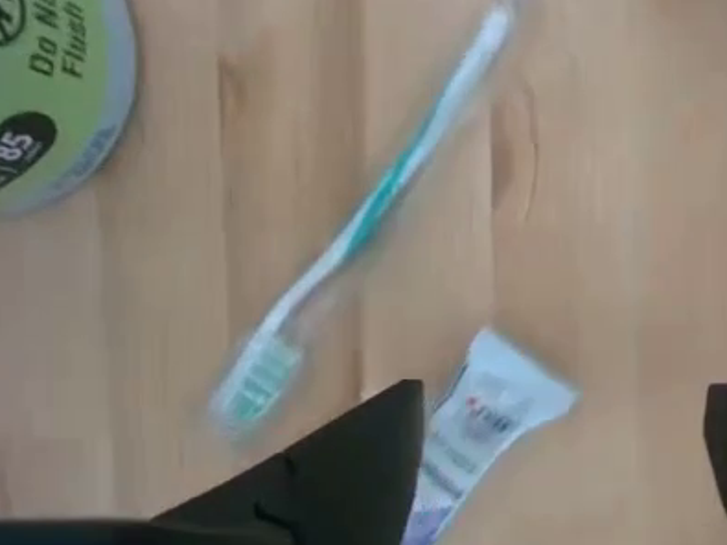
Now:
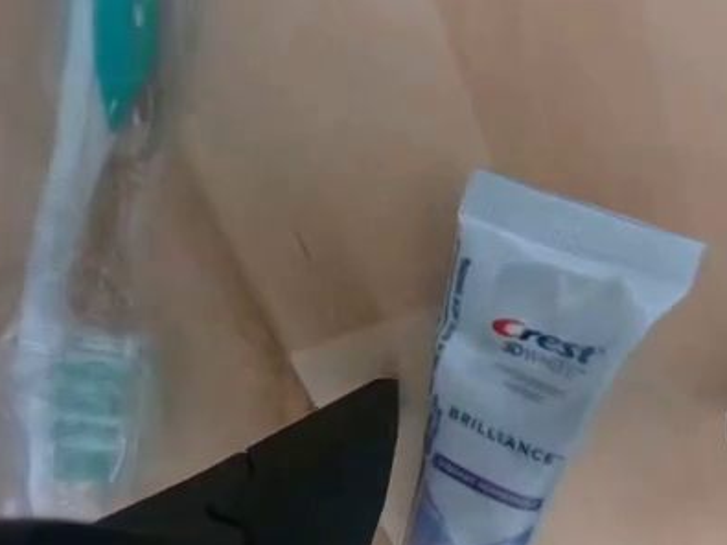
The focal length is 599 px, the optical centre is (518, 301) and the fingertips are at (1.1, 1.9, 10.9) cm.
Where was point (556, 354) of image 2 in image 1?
[492, 423]
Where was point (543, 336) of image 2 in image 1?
[490, 411]
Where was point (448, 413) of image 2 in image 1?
[433, 436]
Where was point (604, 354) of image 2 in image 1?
[513, 427]
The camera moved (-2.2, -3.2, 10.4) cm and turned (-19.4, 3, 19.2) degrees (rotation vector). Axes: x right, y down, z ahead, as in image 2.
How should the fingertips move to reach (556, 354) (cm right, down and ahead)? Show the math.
Same point in image 1: (492, 423)
Lens distortion: small
With the camera's turn undone = (492, 423) rotated by (19.4, -3, -19.2) degrees = (469, 229)
Disparity in y = 229 - 354 = -125 px
Pixels from centre = 229 - 301 = -72 px
Depth = (focal length * move down - pixels from centre * move ahead) / disparity = (599 * (-3.2) - (-72) * 10.4) / (-125) = (-1916.8 - (-748.8)) / (-125) = -1168 / (-125) = 9.3 cm
Right of the camera = (x - centre x) * depth / focal length = (556 - 518) * 9.3 / 599 = 0.6 cm
Down from the camera = (y - centre y) * depth / focal length = (354 - 301) * 9.3 / 599 = 0.8 cm
Offset = (right, down, depth) - fingertips = (0.6, 0.8, 9.3) - (1.1, 1.9, 10.9) = (-0.5, -1.1, -1.6) cm
Between the fingers? maybe
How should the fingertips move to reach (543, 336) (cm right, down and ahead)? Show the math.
Same point in image 1: (490, 411)
Lens distortion: small
With the camera's turn undone = (490, 411) rotated by (19.4, -3, -19.2) degrees = (463, 218)
Disparity in y = 218 - 336 = -118 px
Pixels from centre = 218 - 301 = -83 px
Depth = (focal length * move down - pixels from centre * move ahead) / disparity = (599 * (-3.2) - (-83) * 10.4) / (-118) = (-1916.8 - (-863.2)) / (-118) = -1053.6 / (-118) = 8.9 cm
Right of the camera = (x - centre x) * depth / focal length = (543 - 518) * 8.9 / 599 = 0.4 cm
Down from the camera = (y - centre y) * depth / focal length = (336 - 301) * 8.9 / 599 = 0.5 cm
Offset = (right, down, depth) - fingertips = (0.4, 0.5, 8.9) - (1.1, 1.9, 10.9) = (-0.7, -1.4, -2.0) cm
Between the fingers? no
